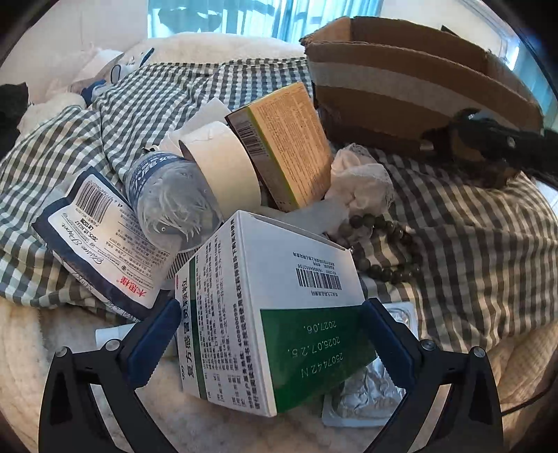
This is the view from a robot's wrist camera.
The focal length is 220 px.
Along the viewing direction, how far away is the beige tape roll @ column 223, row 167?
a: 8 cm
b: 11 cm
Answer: b
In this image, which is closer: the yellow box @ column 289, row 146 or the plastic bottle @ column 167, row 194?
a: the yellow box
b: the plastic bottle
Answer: b
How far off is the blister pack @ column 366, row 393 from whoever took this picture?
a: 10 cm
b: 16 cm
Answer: a
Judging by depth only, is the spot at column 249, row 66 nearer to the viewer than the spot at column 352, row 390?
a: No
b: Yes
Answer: a
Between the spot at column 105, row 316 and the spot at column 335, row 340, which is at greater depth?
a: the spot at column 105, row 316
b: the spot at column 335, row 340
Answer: a
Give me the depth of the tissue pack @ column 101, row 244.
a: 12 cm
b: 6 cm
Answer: a
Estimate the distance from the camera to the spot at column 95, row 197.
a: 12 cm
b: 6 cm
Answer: a
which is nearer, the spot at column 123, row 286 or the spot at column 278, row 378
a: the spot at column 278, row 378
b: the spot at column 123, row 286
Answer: a
